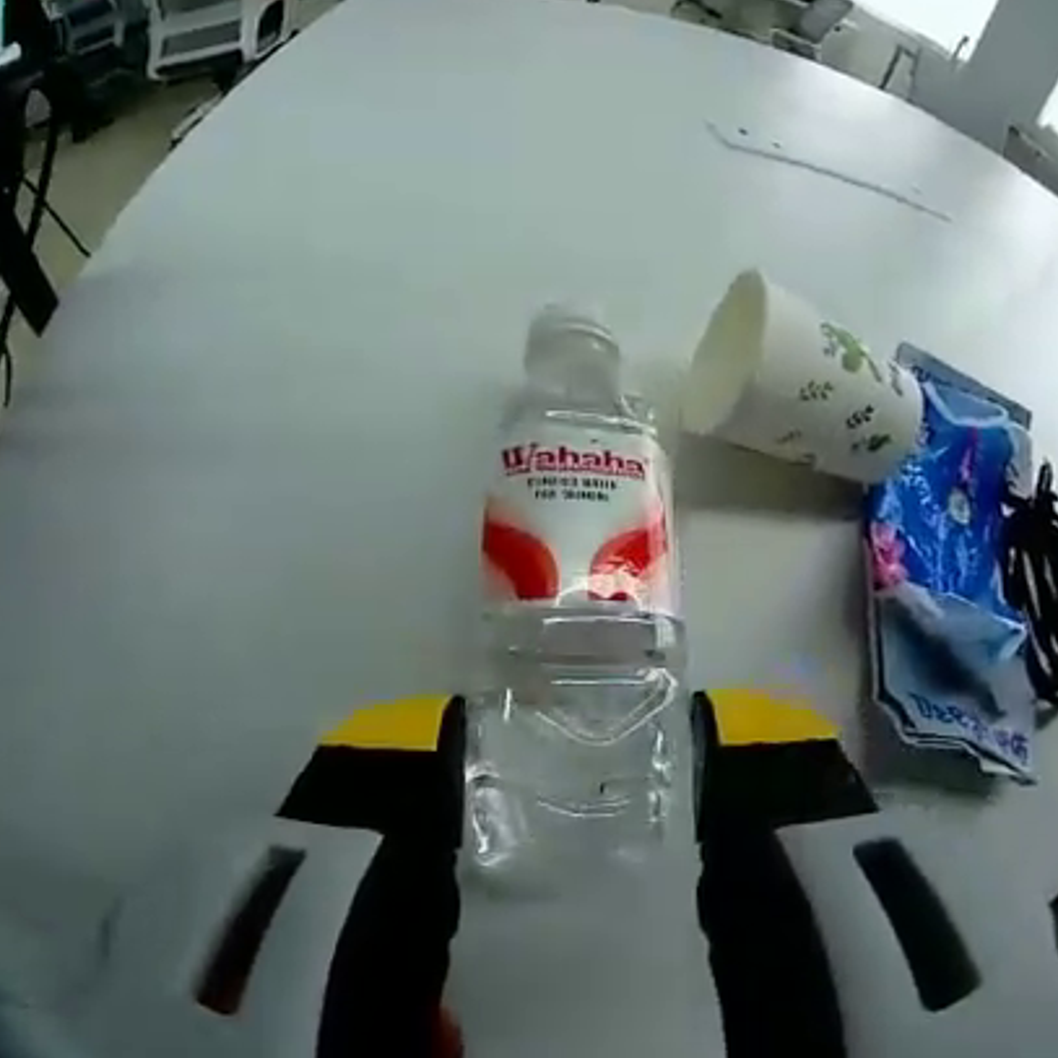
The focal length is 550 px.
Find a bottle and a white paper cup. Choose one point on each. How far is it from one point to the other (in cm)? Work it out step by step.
Bottle: pixel (565, 445), depth ≈ 13.3 cm
White paper cup: pixel (783, 383), depth ≈ 16.7 cm
Difference across the image ≈ 7.2 cm
Depth difference = 16.7 − 13.3 = 3.4 cm
Total distance = √(difference across the image² + depth difference²) = √(7.2² + 3.4²) = 8.0 cm
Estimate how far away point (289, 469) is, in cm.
17.8
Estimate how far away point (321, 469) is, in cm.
18.1
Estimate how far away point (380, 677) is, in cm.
14.9
